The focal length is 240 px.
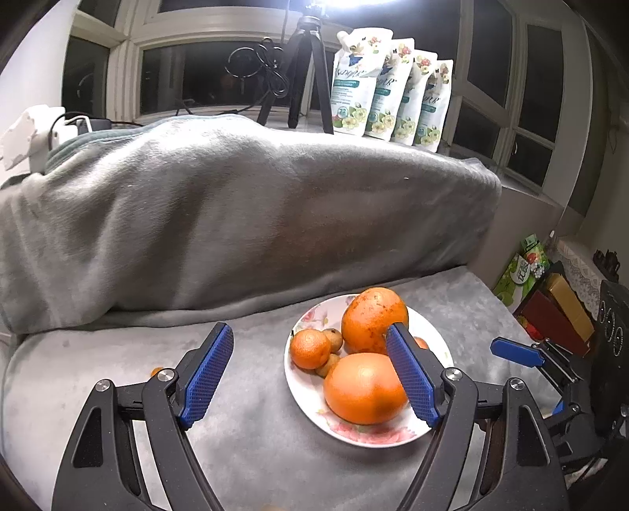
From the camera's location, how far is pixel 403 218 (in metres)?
0.29

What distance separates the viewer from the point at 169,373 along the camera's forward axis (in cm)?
7.3

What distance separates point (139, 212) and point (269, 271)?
14.9 centimetres

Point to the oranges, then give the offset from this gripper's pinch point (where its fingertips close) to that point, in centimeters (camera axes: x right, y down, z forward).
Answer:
(363,386), offset (4.1, 6.0, 3.2)

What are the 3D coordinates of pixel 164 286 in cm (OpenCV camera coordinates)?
(-16.3, 2.8, 23.6)

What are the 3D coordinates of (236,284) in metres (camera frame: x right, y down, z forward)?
(-0.083, 0.026, 0.260)

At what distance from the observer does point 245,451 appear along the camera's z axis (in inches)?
6.06

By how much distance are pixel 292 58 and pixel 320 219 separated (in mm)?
206

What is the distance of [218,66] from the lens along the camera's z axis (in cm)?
74.7

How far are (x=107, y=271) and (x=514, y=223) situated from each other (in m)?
0.78

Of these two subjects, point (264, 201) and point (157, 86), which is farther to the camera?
point (157, 86)

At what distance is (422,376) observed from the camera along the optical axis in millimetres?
75

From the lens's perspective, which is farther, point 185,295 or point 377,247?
point 377,247

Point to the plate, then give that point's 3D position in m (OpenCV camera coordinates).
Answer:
[302, 385], at (-0.006, 0.110, 0.194)

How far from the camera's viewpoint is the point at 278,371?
0.22 metres

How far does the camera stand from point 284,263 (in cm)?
26.2

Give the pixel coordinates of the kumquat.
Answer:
(157, 370)

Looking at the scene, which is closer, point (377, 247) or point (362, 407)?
point (362, 407)

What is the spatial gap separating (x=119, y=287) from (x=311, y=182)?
22.6cm

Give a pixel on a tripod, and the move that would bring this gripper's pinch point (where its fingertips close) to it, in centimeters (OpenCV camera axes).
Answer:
[302,66], offset (-0.9, -27.6, 9.7)

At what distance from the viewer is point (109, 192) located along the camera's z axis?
5.77 inches
